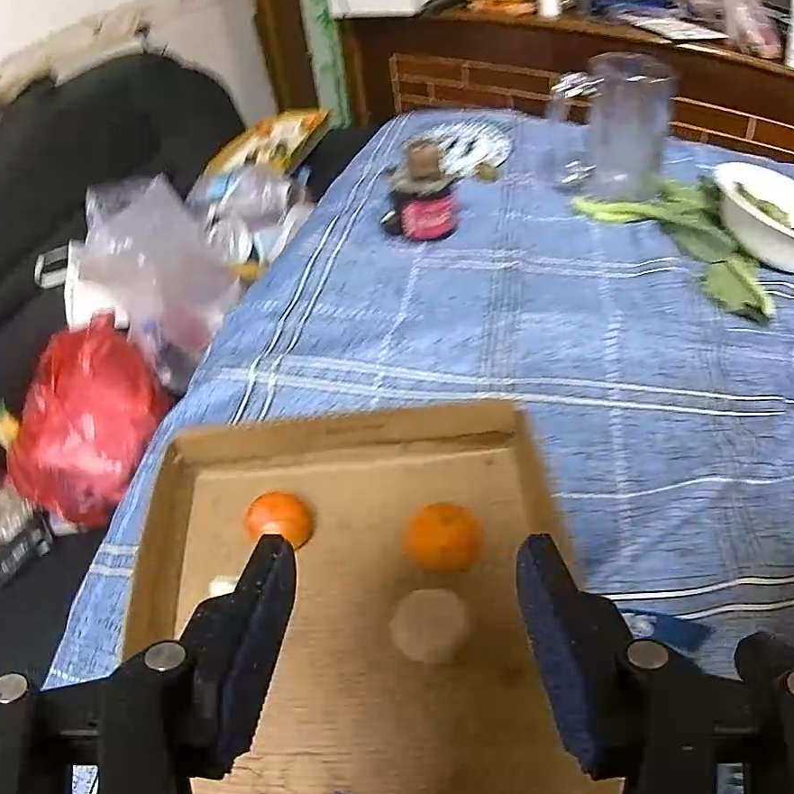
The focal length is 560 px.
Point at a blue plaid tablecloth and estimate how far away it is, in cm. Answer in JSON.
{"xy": [590, 355], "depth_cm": 37.2}
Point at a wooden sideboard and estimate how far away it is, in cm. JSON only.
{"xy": [359, 54], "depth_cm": 111.8}
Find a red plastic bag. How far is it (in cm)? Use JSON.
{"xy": [86, 418], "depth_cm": 60.5}
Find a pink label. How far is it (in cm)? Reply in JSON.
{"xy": [424, 206], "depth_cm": 45.5}
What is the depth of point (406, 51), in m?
1.045
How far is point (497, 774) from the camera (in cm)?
20.5
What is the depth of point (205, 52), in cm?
124.4
